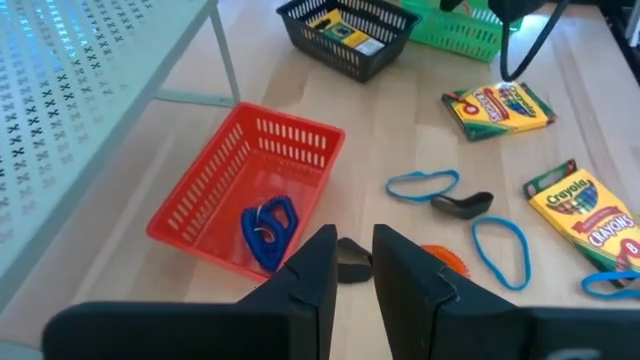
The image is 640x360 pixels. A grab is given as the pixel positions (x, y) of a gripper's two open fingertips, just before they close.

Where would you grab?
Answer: [[454, 192], [454, 228]]

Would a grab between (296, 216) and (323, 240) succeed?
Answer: Yes

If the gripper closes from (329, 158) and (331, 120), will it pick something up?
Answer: No

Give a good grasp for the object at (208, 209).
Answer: [[299, 192], [344, 206]]

